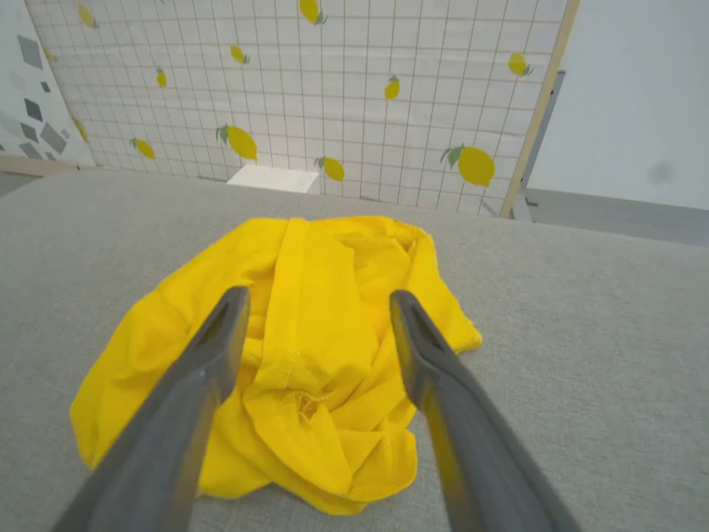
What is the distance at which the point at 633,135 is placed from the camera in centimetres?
92.2

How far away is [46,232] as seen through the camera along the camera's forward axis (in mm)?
355

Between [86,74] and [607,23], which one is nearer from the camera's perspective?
[607,23]

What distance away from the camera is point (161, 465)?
5.8 cm

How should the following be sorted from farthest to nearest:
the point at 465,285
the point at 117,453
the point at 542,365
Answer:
the point at 465,285
the point at 542,365
the point at 117,453

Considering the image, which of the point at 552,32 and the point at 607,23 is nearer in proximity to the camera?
the point at 552,32

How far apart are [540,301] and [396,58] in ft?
2.132

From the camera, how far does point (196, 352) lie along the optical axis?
0.080 metres

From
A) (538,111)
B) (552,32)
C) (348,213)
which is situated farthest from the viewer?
(538,111)

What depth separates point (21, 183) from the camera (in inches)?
47.49

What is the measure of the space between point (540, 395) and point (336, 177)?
0.810m

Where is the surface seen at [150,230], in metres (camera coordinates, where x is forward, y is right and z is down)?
(0.357, -0.213, -0.037)

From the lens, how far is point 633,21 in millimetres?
786

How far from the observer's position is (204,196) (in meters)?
0.423

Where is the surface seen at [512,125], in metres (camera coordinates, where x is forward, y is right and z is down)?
(0.795, 0.326, -0.292)

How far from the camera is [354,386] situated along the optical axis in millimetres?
202

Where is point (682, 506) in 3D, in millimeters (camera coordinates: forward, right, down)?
(192, 163, 120)

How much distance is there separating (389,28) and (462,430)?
0.833m

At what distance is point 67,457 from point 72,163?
1338 mm

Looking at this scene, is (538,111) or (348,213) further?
(538,111)

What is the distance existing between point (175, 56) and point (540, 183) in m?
1.007

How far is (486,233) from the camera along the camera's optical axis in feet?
1.249

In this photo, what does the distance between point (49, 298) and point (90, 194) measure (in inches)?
8.28
